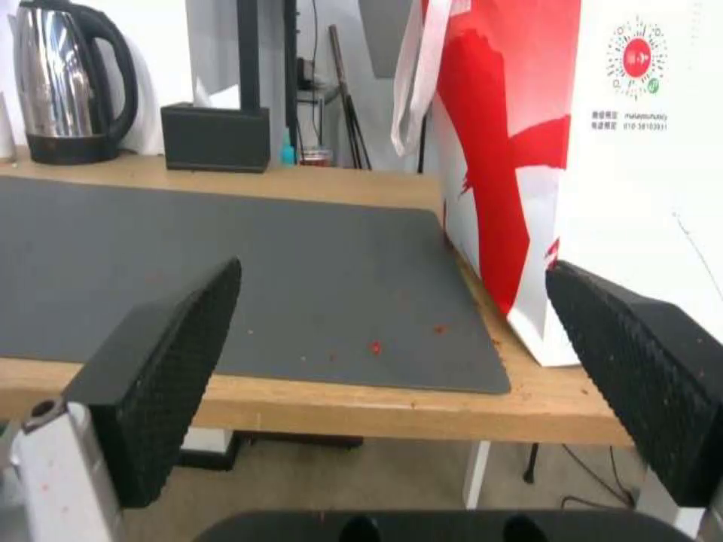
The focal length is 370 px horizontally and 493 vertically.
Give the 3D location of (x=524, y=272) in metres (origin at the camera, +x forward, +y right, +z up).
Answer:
(0.322, 0.138, -0.001)

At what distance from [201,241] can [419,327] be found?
11.94 inches

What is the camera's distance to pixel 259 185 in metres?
0.725

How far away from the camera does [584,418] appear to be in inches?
10.91

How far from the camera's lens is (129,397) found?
68 mm

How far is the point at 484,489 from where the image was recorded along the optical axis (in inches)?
49.05

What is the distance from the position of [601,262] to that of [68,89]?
0.926 m

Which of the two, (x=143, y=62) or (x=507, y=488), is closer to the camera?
(x=143, y=62)

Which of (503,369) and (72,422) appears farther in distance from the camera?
(503,369)

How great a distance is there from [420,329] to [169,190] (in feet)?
1.697

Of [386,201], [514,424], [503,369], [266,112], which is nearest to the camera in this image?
[514,424]

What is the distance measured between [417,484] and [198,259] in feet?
3.433

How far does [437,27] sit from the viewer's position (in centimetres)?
31.6

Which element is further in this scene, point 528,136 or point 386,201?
point 386,201

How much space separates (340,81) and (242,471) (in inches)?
83.76

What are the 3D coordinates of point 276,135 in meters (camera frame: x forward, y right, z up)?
(1.415, -0.342, 0.394)

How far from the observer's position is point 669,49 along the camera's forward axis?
27.1cm

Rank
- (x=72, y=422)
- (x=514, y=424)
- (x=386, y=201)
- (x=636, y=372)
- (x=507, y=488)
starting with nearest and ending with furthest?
(x=72, y=422) → (x=636, y=372) → (x=514, y=424) → (x=386, y=201) → (x=507, y=488)

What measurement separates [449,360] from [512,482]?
1162 mm

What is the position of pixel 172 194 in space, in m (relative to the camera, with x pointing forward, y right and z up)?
(0.634, -0.332, 0.100)

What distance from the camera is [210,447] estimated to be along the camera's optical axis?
1.224m

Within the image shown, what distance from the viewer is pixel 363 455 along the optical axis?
1318 millimetres

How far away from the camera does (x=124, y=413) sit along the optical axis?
67mm
